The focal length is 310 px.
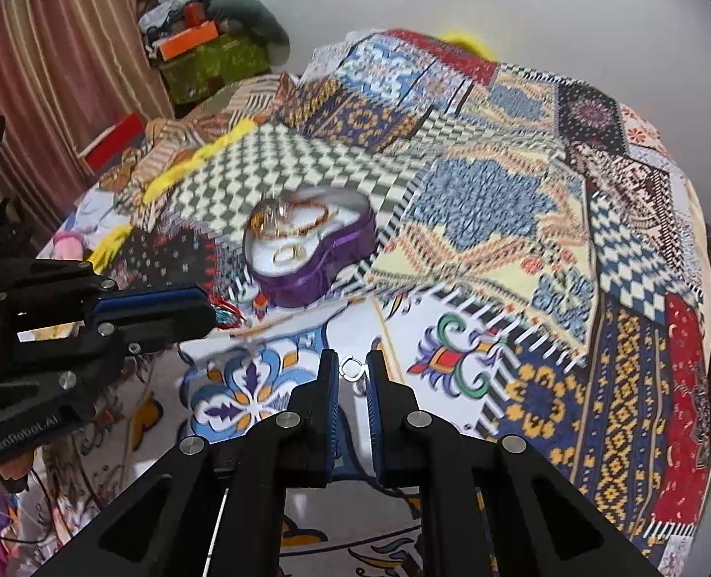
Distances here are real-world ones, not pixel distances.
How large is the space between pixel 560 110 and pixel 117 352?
2.276ft

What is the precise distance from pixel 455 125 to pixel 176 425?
0.464 metres

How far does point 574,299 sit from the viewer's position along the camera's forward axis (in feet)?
0.545

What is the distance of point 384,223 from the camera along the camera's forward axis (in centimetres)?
24.3

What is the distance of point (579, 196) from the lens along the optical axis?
0.806 ft

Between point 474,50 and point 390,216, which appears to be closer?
point 390,216

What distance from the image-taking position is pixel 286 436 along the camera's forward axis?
71 mm

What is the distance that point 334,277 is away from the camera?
8.54 inches

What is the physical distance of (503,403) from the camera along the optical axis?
0.437 ft

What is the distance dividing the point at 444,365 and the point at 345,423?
56 mm

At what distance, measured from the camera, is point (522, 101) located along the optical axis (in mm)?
446

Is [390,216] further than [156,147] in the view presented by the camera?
No

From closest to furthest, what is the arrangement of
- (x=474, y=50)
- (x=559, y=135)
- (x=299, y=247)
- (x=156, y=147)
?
(x=299, y=247) < (x=559, y=135) < (x=156, y=147) < (x=474, y=50)

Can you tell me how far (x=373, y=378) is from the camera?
0.327 ft

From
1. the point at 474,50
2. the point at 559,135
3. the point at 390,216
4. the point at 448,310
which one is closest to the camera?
the point at 448,310

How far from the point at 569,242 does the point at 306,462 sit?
225 mm

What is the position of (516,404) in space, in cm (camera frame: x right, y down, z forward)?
(8.1, 5.8, 13.2)

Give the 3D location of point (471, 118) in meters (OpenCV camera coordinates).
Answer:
(0.178, -0.257, 0.393)

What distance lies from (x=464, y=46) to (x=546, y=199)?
3.759 feet

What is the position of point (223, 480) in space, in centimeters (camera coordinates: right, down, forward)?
(-3.4, 5.0, 6.4)

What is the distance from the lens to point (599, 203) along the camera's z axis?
245mm

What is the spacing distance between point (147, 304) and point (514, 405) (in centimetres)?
17.4

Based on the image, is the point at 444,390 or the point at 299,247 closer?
the point at 444,390
